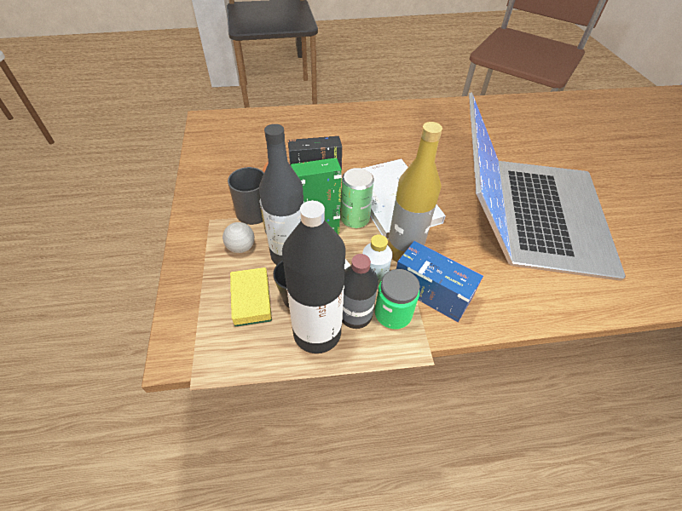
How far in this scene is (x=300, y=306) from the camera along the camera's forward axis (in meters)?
0.603

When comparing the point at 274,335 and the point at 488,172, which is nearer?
the point at 274,335

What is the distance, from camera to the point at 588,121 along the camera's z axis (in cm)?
120.3

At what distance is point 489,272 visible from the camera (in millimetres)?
839

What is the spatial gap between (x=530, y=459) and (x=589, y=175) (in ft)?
2.755

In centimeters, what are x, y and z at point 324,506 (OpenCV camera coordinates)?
(-4.6, 69.9, 113.5)

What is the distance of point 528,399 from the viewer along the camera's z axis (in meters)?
1.339

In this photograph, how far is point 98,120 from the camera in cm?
226.9

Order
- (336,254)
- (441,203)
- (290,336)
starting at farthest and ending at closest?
(441,203) > (290,336) > (336,254)

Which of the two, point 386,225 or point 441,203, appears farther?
point 441,203

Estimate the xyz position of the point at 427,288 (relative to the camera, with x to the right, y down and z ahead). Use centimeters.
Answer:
(15.9, 6.0, 74.9)

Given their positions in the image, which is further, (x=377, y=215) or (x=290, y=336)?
(x=377, y=215)

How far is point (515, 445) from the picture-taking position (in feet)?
4.096

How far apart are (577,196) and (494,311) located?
0.418 m

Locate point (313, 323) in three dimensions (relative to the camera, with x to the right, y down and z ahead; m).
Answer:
(-0.043, 0.105, 0.633)

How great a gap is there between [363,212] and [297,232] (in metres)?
0.365

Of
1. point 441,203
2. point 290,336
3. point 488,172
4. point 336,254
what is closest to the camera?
point 336,254

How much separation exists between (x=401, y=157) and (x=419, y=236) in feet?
1.200

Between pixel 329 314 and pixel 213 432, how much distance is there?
85.8cm

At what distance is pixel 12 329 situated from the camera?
4.765ft

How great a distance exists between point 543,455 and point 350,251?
3.046ft

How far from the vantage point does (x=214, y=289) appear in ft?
2.612

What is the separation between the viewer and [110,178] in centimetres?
196.9
